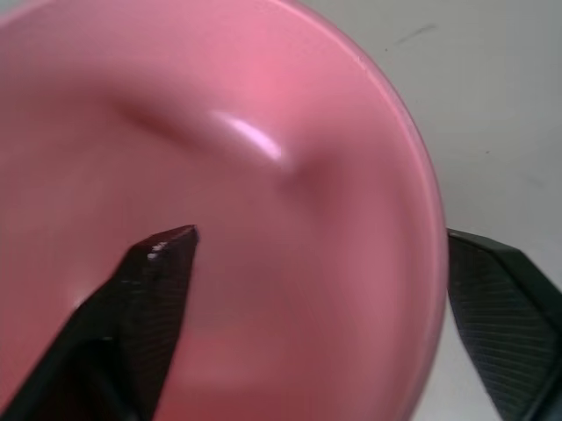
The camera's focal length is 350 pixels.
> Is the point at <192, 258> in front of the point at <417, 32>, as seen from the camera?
yes
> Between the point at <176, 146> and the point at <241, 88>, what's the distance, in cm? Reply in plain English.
It's about 3.3 centimeters.
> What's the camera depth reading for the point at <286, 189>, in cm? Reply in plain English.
I'd say 12.1 centimeters.
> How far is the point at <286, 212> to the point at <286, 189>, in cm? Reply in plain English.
0.8 centimeters or so.
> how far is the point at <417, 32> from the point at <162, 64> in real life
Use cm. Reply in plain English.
Best guess: 9.9 centimeters.
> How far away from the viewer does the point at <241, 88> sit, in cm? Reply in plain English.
It's about 10.6 centimeters away.
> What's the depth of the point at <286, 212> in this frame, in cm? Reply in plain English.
Close to 11.9 centimeters.
